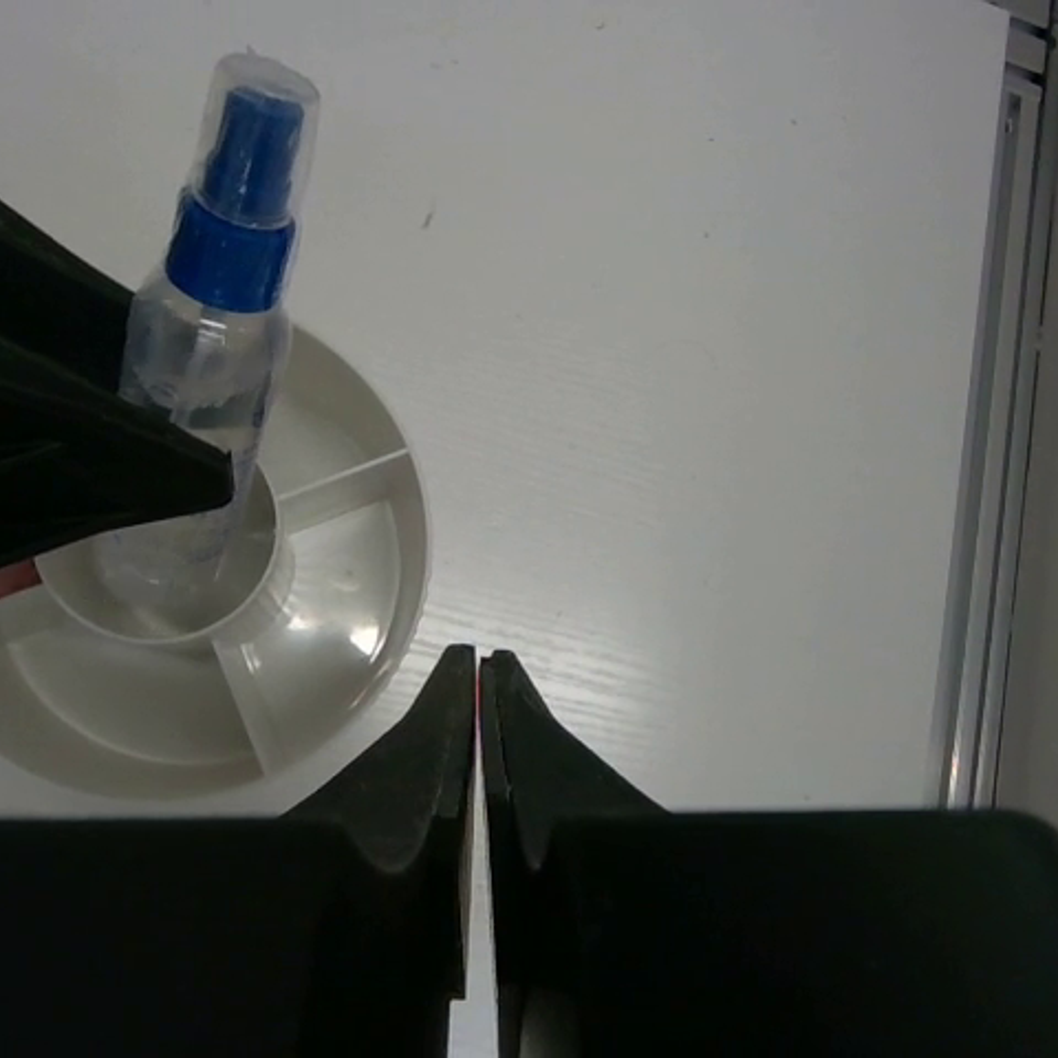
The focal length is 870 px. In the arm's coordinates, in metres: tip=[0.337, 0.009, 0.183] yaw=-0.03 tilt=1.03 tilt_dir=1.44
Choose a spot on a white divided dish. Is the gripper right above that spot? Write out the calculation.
White divided dish: at (338, 591)
Where the gripper would land: (393, 678)
Offset right in the image ≈ -0.022 m
Offset up in the image ≈ 0.032 m
Image right, in the arm's axes = (cos(yaw), sin(yaw)) = (cos(-0.03), sin(-0.03)) = (1.000, -0.030)
Image up, in the arm's axes = (-sin(yaw), cos(yaw)) = (0.030, 1.000)
Move = offset right · image right + offset up · image up = -0.022 · (1.000, -0.030) + 0.032 · (0.030, 1.000) = (-0.021, 0.033) m
Target = tip + move = (0.337, 0.009) + (-0.021, 0.033) = (0.316, 0.042) m
Length of the move = √((-0.021)² + 0.033²) = 0.039 m
Lined up (within 0.02 m)? 0.039 ≥ 0.02, so no
